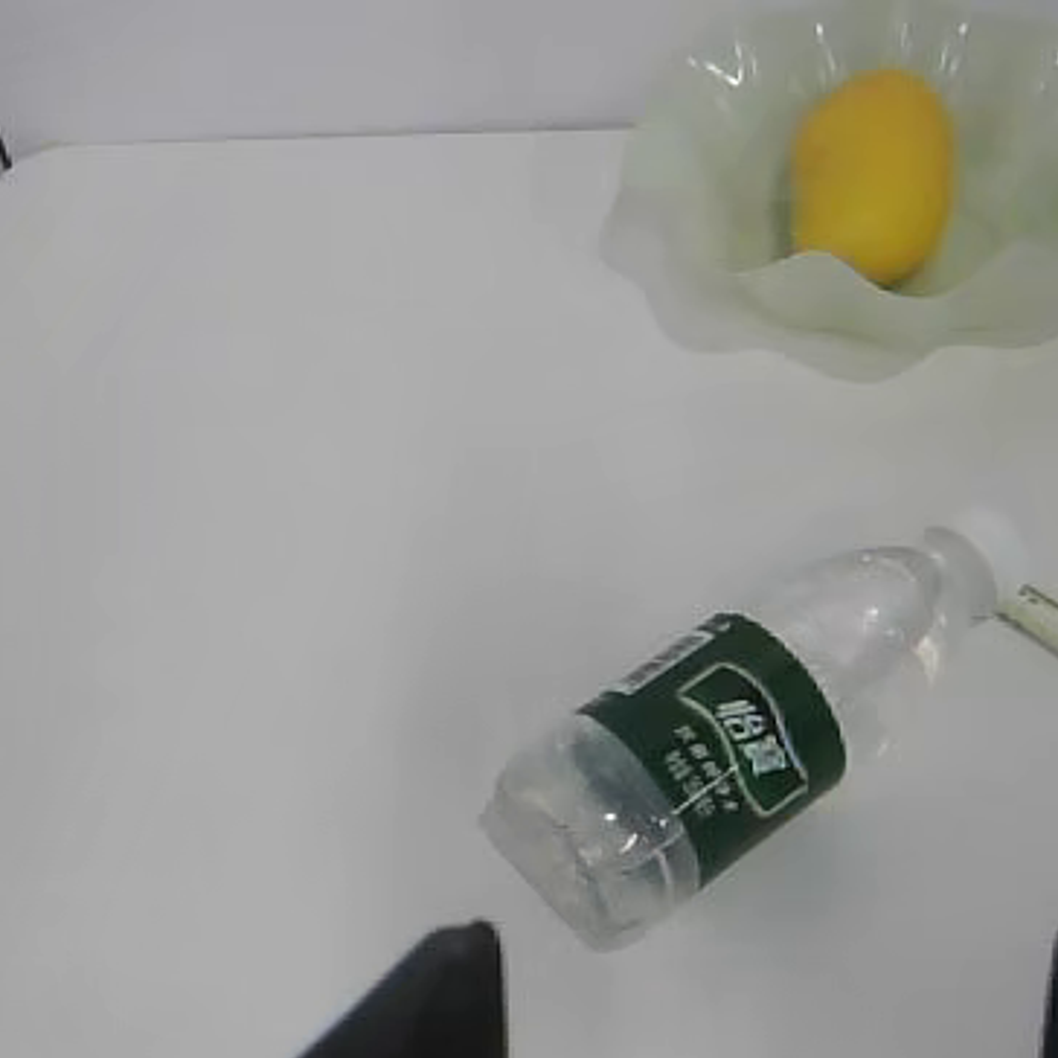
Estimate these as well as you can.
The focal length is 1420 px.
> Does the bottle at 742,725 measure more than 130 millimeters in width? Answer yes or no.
no
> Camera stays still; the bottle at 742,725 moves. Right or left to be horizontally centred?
left
